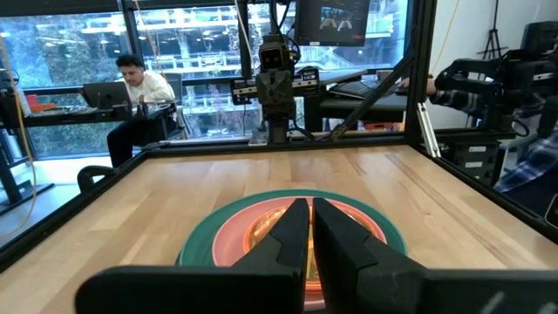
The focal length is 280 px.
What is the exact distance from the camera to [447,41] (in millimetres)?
3140

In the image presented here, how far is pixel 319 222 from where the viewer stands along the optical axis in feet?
0.286

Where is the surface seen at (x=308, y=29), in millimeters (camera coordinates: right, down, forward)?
(99, -485, 1045)

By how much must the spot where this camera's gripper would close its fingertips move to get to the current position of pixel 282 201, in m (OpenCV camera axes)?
(-0.008, 0.042, 0.309)

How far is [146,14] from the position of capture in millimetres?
2928

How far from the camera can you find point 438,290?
35 millimetres

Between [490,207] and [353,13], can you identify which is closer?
[490,207]

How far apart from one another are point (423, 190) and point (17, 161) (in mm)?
3719

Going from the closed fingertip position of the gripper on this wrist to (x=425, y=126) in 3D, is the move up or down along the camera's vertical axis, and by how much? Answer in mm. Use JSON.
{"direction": "up", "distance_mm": 104}

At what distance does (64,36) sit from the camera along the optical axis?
292.4 cm

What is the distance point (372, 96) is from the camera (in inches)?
28.74

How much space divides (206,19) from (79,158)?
2.187 metres

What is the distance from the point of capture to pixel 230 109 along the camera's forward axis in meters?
3.324

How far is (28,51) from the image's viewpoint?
2940mm

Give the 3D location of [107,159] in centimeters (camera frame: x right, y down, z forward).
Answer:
(-198.7, -0.7, 319.9)

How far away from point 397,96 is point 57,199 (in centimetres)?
281.8

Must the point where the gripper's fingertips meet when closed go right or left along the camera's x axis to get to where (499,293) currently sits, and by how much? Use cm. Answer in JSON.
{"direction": "right", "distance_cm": 1.7}

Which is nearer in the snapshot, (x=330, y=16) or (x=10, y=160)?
(x=330, y=16)

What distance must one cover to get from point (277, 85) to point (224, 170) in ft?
0.794

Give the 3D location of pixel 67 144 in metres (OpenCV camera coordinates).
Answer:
(-2.475, -0.179, 3.227)

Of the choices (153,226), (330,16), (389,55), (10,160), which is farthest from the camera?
(389,55)

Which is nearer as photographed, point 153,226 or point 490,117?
point 153,226

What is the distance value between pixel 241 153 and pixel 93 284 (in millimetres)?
741

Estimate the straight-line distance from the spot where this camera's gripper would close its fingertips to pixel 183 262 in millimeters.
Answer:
246

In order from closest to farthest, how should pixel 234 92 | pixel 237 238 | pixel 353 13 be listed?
pixel 237 238
pixel 234 92
pixel 353 13

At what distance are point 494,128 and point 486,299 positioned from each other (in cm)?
92.7

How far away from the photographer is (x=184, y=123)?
2632 mm
